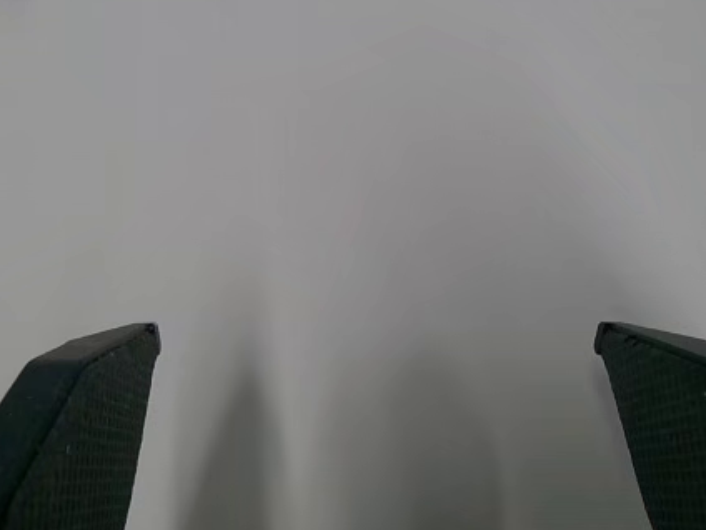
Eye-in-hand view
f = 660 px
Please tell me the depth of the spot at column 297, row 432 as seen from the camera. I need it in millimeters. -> Its depth is about 124 millimeters.
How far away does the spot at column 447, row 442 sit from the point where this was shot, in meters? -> Maybe 0.120 meters.
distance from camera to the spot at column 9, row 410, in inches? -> Maybe 2.5 inches.
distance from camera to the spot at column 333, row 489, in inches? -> I'd say 4.6 inches.
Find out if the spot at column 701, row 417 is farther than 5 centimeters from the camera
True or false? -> true
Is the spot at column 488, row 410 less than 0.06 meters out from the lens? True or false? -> false
